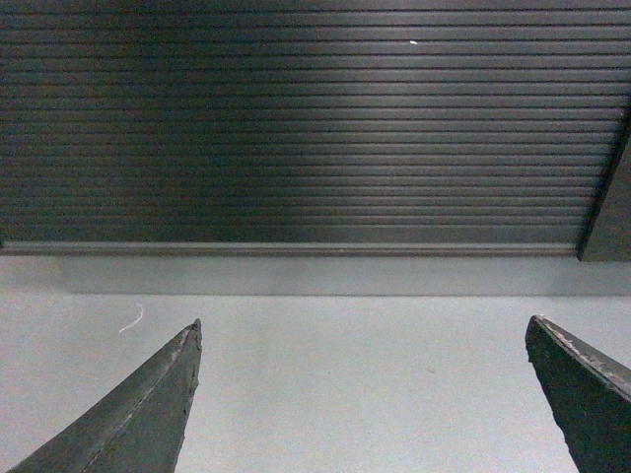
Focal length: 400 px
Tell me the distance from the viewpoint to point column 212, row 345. About 0.89 m.
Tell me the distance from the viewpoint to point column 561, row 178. About 0.80 m.
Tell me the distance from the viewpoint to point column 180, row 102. About 0.74 m.
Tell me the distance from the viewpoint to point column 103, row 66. About 0.72 m.
